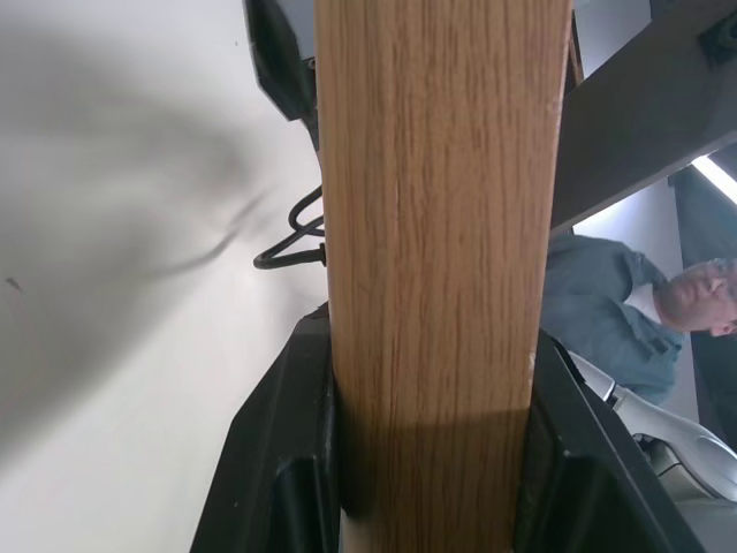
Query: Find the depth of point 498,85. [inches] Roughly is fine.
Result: About 2 in.
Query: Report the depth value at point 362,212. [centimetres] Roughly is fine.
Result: It's roughly 6 cm from the lens.
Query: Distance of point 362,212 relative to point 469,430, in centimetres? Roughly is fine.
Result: Roughly 3 cm.
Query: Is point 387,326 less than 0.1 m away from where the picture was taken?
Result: yep
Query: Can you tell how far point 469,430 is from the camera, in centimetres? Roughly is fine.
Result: Close to 6 cm.
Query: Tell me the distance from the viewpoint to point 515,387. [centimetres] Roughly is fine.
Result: About 6 cm from the camera.
